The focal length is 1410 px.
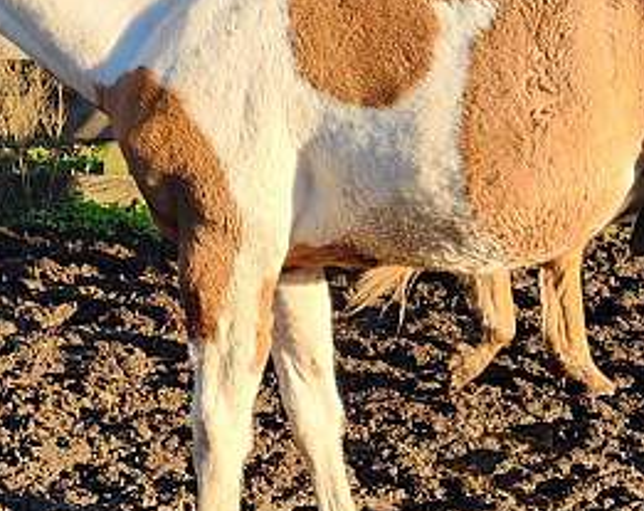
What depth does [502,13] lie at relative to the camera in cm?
311

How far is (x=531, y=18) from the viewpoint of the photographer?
3.09 m

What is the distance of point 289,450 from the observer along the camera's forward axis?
186 inches

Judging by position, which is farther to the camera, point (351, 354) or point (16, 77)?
point (16, 77)

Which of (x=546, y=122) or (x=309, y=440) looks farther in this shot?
(x=309, y=440)

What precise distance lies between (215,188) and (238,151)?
10 centimetres

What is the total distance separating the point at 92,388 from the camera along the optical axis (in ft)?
17.3

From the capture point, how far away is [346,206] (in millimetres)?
3188

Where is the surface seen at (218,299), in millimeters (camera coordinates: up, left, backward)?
(-102, 234, -3238)

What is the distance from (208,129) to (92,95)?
0.43 metres

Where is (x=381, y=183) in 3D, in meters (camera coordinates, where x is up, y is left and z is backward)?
(0.16, -0.13, -3.13)

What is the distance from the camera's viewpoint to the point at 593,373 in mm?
5282

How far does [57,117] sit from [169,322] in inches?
93.0

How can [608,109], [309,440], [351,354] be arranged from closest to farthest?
[608,109] → [309,440] → [351,354]

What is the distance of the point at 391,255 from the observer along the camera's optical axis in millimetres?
3275

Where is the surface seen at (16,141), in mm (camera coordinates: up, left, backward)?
(616, 1661, -7893)

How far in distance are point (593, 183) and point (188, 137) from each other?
0.91 metres

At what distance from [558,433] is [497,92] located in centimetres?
212

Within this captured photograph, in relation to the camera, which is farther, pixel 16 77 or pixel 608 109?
pixel 16 77

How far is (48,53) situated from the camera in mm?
3502

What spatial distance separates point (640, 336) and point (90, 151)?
12.1ft

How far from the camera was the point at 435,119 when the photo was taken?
3087mm

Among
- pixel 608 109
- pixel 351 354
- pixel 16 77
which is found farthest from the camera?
pixel 16 77
